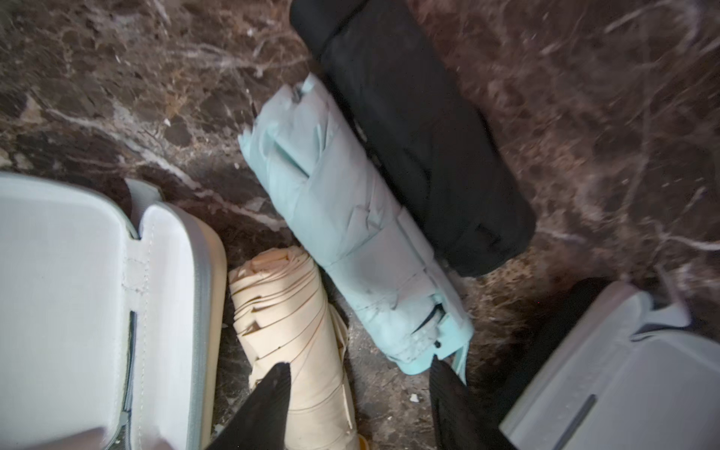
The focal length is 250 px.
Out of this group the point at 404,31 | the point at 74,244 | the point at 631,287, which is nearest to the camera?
the point at 404,31

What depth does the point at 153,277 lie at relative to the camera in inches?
6.40

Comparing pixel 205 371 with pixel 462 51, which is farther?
pixel 462 51

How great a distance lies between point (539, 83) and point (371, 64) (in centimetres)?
11.3

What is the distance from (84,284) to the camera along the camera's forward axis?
6.66 inches

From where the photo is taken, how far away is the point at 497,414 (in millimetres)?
154

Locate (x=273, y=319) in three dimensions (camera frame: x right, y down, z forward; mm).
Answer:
(-43, 42, 131)

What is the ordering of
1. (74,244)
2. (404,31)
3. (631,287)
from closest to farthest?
(404,31) < (631,287) < (74,244)

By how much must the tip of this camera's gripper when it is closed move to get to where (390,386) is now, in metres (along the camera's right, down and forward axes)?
(0.021, 0.057, 0.094)

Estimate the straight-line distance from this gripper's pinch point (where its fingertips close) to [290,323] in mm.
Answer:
55

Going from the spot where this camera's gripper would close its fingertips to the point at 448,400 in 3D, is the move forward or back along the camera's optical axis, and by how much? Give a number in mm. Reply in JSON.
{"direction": "back", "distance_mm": 23}

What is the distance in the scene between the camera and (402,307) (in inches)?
5.22

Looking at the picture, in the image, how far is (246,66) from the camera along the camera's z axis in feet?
0.494

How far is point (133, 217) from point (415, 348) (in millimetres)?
190

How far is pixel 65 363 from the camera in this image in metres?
0.177

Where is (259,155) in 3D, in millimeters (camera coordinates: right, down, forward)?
(-46, -34, 122)

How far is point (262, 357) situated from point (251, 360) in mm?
12

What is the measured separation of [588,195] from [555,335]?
0.302 feet

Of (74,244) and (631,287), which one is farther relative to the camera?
(74,244)

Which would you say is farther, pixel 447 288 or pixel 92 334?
pixel 92 334

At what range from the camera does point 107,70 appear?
148mm

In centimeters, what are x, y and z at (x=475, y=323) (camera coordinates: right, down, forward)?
(8.6, 6.2, 18.2)

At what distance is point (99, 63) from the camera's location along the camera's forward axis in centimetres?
14.8

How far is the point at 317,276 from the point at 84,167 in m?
0.159

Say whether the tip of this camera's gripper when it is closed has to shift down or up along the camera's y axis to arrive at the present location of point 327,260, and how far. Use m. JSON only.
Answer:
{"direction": "up", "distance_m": 0.037}

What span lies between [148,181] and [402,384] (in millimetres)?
216

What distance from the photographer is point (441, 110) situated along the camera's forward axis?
0.123 metres
